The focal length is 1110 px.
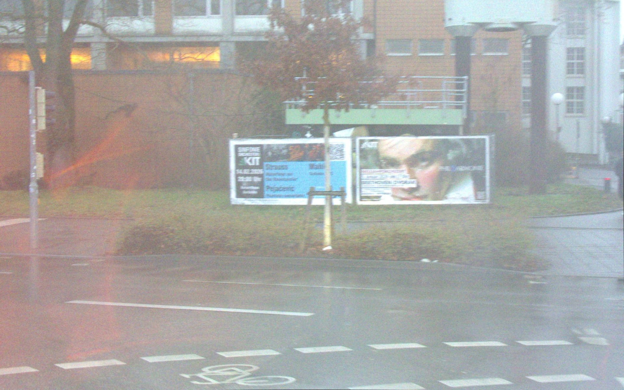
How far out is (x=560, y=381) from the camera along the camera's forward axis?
8.49m

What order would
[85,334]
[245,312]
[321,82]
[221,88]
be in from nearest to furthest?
[85,334] → [245,312] → [321,82] → [221,88]

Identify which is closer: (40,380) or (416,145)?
(40,380)

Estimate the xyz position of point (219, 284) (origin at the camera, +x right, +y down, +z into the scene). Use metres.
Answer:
(-1.62, 1.66, 19.93)

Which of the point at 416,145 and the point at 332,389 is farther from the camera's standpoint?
the point at 416,145

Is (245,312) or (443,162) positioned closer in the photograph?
(245,312)

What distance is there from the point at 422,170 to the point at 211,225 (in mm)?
9843

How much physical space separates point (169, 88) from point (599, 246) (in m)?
26.5

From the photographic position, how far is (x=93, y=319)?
474 inches

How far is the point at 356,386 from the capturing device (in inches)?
325

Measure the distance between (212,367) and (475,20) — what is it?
90.3 ft

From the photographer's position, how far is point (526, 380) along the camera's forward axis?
28.8 feet

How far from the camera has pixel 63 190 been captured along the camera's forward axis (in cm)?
3546

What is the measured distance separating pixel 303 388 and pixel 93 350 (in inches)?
97.5

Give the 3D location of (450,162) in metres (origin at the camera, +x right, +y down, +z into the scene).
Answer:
(3.64, -0.72, 28.69)

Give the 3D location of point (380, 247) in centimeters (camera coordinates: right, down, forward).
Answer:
(120, 95, 1895)

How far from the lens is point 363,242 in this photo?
62.3 feet

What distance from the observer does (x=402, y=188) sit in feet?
94.2

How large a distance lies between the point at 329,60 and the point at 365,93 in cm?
113

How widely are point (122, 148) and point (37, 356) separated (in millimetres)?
36387

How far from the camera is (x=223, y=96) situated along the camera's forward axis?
41719mm

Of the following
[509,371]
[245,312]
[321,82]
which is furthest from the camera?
[321,82]

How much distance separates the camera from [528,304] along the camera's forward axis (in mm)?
18264
